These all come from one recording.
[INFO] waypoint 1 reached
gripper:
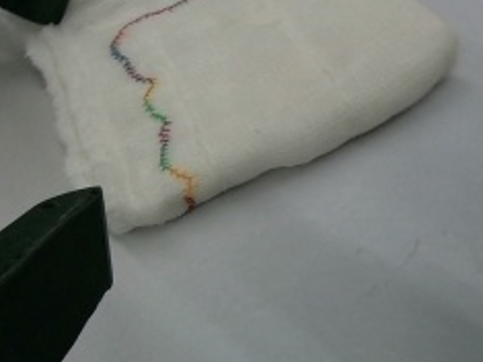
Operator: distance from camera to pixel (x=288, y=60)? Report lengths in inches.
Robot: 6 inches from the camera.
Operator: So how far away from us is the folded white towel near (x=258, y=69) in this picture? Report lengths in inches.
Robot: It's about 6 inches away.
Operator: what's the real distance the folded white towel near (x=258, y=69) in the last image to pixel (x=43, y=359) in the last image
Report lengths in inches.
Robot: Roughly 5 inches in a straight line.
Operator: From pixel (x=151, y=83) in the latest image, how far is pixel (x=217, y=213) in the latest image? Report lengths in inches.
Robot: Approximately 2 inches.
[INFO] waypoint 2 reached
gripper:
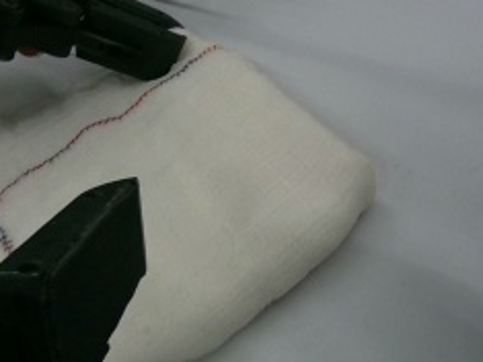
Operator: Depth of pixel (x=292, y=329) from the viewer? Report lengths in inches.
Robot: 5 inches from the camera.
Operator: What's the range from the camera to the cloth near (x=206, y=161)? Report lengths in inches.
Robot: Close to 6 inches.
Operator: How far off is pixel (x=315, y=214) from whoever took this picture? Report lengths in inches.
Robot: Its depth is about 5 inches.
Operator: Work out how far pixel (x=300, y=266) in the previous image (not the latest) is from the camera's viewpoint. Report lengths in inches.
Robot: Estimated at 5 inches.
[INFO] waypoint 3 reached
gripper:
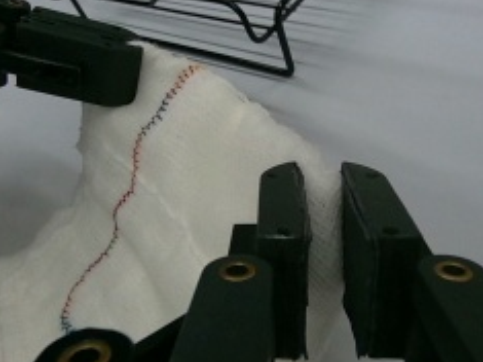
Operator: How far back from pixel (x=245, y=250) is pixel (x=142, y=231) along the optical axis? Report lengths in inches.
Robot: by 3 inches
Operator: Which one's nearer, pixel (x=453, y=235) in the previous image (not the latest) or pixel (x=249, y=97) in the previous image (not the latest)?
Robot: Pixel (x=453, y=235) in the previous image (not the latest) sits closer.
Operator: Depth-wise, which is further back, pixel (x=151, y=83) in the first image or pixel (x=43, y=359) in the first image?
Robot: Pixel (x=151, y=83) in the first image, it's more distant.
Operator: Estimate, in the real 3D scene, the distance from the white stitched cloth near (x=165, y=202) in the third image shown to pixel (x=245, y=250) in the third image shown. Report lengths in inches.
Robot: Approximately 3 inches.
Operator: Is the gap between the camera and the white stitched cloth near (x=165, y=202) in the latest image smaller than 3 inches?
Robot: no
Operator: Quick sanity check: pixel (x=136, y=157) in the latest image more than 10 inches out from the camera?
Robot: no
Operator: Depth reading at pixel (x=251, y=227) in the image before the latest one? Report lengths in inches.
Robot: Close to 5 inches.
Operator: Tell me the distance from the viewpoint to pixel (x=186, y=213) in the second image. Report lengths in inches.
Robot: About 6 inches.
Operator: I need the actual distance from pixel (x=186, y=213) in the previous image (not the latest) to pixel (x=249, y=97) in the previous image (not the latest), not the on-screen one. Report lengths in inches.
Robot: It's about 2 inches.
